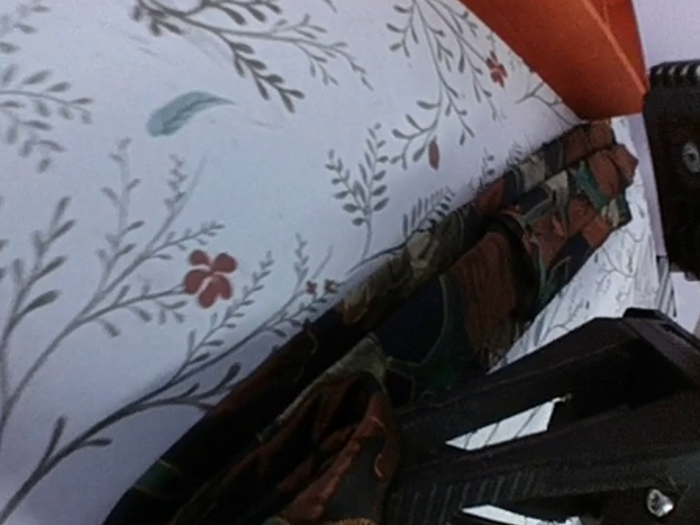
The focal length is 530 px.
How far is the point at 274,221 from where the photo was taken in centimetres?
13.3

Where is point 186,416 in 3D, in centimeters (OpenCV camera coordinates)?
(-3.6, 3.4, 11.1)

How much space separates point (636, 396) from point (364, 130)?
0.113 metres

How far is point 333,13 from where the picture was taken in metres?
0.155

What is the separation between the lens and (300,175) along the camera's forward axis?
141mm

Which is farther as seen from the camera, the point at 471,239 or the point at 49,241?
the point at 471,239

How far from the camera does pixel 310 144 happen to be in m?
0.144

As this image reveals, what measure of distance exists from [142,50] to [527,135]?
0.648 ft

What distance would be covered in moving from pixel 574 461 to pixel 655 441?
0.019 meters

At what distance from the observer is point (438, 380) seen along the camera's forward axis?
157 mm

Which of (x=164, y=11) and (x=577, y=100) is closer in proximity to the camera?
(x=164, y=11)

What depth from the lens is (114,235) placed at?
0.336 feet

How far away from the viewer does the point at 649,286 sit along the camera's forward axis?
444 millimetres

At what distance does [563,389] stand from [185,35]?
0.132m

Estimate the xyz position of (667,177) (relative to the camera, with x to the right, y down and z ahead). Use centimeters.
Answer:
(7.6, -2.2, 11.2)

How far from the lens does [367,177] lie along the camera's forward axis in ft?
0.527

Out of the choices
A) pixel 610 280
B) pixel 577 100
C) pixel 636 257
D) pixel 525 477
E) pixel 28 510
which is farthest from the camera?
pixel 636 257

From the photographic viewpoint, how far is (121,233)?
4.07 inches

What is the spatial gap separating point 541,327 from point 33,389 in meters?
0.222

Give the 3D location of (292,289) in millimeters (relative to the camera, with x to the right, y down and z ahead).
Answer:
(-15, 7, 136)

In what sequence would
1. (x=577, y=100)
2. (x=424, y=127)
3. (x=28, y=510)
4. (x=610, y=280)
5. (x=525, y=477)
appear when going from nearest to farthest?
(x=28, y=510) < (x=525, y=477) < (x=424, y=127) < (x=577, y=100) < (x=610, y=280)
